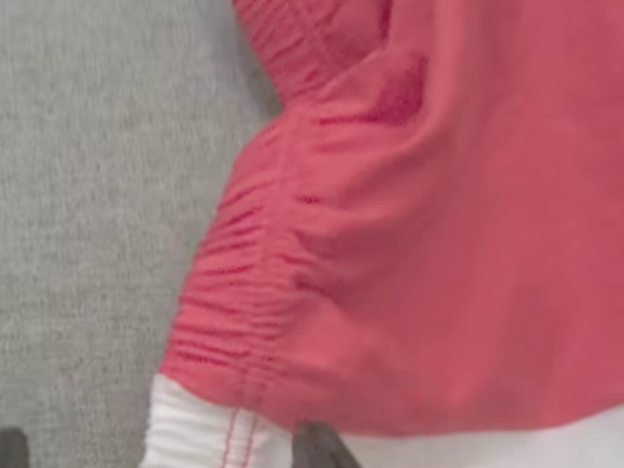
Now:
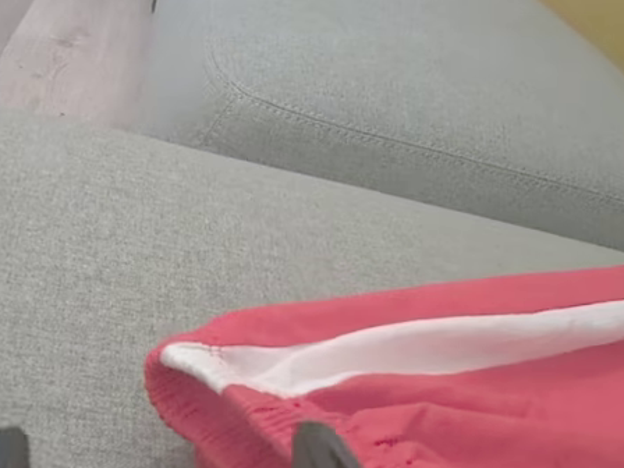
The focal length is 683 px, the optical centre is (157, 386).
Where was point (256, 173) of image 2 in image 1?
out of view
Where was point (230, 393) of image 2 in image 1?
moved
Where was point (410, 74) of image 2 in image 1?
out of view
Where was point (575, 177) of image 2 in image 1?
out of view
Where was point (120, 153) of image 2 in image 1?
out of view
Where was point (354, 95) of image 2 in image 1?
out of view
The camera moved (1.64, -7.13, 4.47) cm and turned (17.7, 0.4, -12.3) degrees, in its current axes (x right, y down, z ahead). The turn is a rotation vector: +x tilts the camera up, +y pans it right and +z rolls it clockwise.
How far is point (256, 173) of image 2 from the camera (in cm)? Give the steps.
In image 1: out of view, so can't triangulate
Estimated depth ≈ 33.0 cm
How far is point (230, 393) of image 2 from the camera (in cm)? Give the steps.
In image 1: it moved, so can't triangulate
Estimated depth ≈ 14.8 cm
